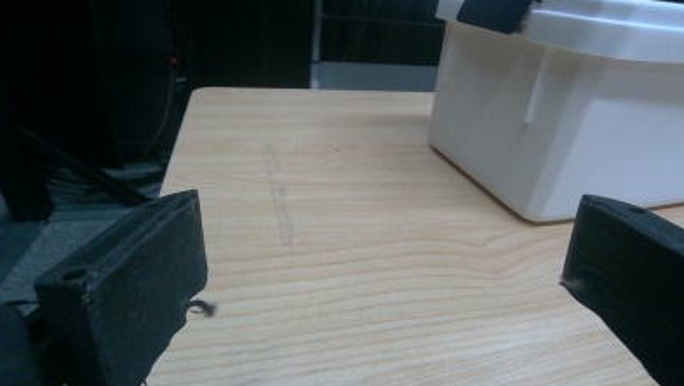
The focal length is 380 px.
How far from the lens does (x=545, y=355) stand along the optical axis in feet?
0.565

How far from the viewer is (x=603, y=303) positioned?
0.079 metres

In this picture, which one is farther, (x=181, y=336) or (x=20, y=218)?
(x=20, y=218)

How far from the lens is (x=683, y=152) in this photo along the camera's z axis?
0.271m

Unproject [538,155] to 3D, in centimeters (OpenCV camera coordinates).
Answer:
(13.0, -2.5, 24.6)

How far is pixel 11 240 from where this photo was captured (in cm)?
110.1

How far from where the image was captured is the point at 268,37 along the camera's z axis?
161.5cm

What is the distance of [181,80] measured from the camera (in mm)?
1559

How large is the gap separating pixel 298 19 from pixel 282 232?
1.567m

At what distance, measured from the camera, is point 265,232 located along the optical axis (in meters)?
0.239

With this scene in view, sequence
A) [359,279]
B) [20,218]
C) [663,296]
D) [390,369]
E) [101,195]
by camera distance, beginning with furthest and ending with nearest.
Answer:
1. [101,195]
2. [20,218]
3. [359,279]
4. [390,369]
5. [663,296]

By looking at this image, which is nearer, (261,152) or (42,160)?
(261,152)

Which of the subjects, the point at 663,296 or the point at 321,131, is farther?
the point at 321,131

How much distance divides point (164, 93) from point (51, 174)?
0.470 meters

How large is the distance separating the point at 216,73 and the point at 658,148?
1652mm

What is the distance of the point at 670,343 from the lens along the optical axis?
6.5 centimetres

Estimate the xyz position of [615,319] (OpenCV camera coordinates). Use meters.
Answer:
(0.056, 0.026, 0.076)

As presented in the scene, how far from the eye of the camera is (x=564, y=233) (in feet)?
0.861

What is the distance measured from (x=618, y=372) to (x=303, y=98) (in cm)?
42.3

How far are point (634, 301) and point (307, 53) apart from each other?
1750 millimetres

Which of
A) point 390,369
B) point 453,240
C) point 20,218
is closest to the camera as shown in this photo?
point 390,369

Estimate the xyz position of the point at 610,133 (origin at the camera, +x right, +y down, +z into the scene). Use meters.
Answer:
(0.171, -0.038, 0.236)

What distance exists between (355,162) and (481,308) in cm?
17.7
